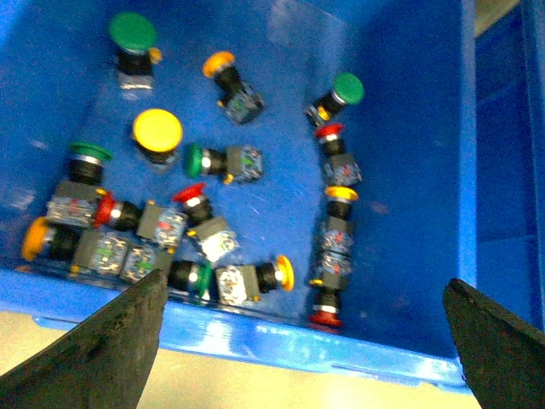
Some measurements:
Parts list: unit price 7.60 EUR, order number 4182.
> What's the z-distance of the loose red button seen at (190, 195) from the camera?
30.7 cm.
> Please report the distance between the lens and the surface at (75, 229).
26.0 cm.
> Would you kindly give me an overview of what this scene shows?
A blue bin is seen from above, with a number of small button-like parts scattered inside it. The parts have dark bodies and caps in green, red and yellow or orange, and many have pale grey sections. A pale yellowish surface is visible below the bin.
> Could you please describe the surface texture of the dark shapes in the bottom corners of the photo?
They have fine parallel ridges running across their surface.
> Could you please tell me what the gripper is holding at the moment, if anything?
Nothing that can be seen
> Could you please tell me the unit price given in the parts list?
7.60 EUR
